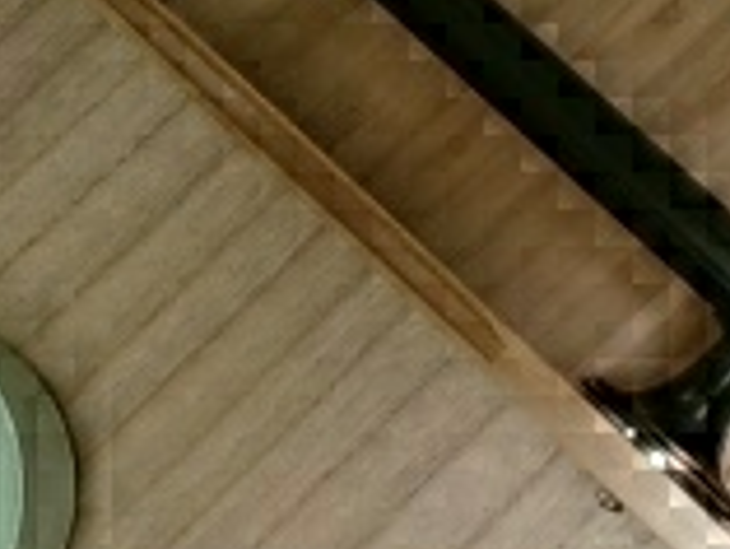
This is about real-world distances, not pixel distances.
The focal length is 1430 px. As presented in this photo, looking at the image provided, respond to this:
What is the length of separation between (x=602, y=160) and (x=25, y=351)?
0.657ft

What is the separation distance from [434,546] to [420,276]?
0.382ft

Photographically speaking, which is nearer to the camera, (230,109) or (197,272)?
(230,109)

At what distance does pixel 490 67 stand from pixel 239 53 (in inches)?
4.51

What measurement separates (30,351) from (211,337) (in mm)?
57

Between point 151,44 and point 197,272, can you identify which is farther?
point 197,272

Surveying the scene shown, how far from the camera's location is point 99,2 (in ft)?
1.211

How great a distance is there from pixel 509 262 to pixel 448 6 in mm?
94

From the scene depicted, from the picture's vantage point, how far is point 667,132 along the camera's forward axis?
0.439 metres

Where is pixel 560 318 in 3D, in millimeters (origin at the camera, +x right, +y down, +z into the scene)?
(60, 14, 439)

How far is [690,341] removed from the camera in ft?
1.411

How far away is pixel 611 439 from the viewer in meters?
0.335

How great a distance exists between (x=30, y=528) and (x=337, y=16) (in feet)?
0.591

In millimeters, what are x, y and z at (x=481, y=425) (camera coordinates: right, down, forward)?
(35, 46, 438)

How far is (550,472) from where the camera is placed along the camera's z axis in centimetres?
43.1

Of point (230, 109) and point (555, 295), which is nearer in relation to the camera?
point (230, 109)

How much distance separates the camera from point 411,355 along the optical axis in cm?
44.5

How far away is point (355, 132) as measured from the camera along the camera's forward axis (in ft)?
1.496

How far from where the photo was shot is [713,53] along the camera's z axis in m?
0.438

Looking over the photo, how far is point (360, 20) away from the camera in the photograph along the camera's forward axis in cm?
45.8

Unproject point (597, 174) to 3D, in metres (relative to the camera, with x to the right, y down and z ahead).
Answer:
(0.060, -0.026, 0.369)
